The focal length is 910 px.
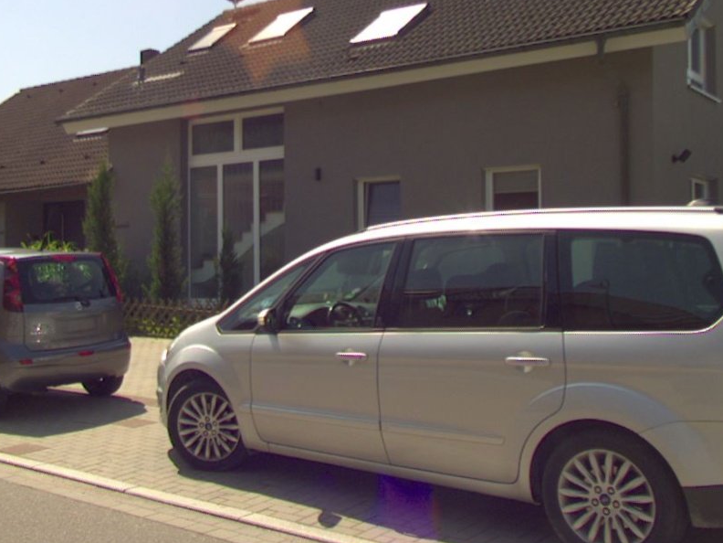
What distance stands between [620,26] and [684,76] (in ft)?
8.63

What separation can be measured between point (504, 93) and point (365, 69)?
2446 mm

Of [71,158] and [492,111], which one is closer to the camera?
[492,111]

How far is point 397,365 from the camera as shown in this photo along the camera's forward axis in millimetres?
5186

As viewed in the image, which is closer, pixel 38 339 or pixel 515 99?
pixel 38 339

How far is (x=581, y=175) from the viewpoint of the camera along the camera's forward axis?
1508 centimetres

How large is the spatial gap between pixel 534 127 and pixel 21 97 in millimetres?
23773

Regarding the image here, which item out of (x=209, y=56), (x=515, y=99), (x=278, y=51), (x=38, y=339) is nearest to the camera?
(x=38, y=339)

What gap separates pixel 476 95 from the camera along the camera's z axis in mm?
16043

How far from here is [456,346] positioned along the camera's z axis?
5039 millimetres

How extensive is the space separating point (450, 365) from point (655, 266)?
1136mm

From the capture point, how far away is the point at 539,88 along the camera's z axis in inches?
606

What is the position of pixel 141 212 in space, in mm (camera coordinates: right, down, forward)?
(-5053, -1298, 20414)

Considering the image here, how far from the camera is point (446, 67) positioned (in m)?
15.2

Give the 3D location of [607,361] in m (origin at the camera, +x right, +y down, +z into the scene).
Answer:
(1.14, 0.41, 4.55)

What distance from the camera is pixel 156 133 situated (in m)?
20.1

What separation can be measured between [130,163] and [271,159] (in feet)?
13.0

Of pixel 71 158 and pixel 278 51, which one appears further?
pixel 71 158

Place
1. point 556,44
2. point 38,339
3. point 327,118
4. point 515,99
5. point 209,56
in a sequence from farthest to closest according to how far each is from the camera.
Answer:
point 209,56 → point 327,118 → point 515,99 → point 556,44 → point 38,339

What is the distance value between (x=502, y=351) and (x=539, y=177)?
11.1 m

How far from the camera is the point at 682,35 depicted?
13.6 meters

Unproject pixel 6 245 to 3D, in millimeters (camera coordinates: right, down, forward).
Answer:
(-9873, -687, 24258)

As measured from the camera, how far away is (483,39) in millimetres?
15560
